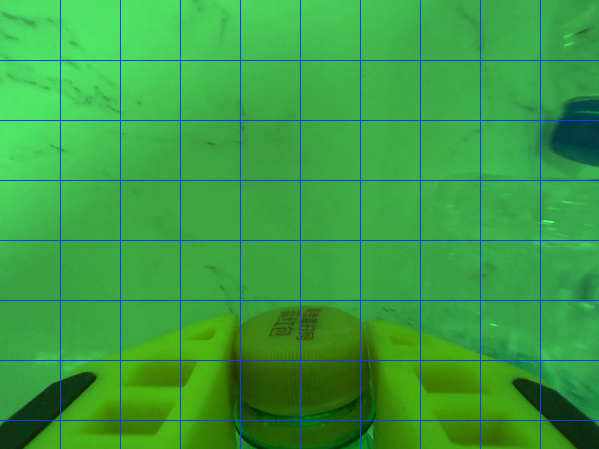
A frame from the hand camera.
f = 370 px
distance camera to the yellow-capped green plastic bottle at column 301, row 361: 74mm
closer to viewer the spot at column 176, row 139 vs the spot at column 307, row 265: The spot at column 176, row 139
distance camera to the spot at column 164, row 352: 73mm
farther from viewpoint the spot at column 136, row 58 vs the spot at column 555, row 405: The spot at column 136, row 58
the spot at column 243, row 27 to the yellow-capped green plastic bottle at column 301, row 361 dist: 93mm
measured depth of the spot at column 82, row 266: 102mm
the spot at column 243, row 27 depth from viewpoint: 107mm
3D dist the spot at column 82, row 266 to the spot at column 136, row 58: 59mm
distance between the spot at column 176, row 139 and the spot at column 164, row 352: 60mm
